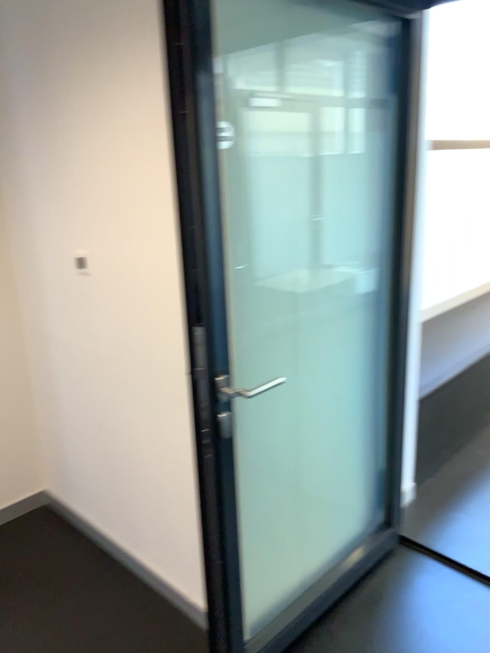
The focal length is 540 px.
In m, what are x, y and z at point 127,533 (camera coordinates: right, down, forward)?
(-0.47, 0.87, 2.22)

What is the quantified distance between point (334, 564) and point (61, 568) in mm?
1140

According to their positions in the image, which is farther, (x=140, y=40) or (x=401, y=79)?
(x=401, y=79)

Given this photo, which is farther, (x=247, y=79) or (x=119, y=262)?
(x=119, y=262)

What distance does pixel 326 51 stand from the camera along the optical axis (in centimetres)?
161

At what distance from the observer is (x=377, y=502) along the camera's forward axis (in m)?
2.29

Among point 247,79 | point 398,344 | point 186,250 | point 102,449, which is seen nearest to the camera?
point 186,250

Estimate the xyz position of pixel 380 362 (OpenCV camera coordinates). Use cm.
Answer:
(54, 17, 214)

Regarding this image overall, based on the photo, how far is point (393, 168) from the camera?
75.9 inches

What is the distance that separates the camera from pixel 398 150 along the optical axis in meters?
1.89

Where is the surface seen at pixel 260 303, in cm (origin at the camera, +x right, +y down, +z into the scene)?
(5, -5, 159)

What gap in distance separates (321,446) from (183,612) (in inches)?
31.4

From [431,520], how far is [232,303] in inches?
59.5

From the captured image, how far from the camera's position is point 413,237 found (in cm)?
197

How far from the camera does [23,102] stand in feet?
6.63

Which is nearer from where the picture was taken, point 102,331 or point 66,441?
point 102,331

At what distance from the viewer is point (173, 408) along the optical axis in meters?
1.79

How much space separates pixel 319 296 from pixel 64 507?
1725 millimetres

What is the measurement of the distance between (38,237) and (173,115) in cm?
123

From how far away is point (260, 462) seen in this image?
172 centimetres

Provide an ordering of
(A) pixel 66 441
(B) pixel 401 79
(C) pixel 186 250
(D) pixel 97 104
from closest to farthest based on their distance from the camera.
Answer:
(C) pixel 186 250 → (D) pixel 97 104 → (B) pixel 401 79 → (A) pixel 66 441

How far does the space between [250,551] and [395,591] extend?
0.67 meters

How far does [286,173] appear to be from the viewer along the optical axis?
62.2 inches
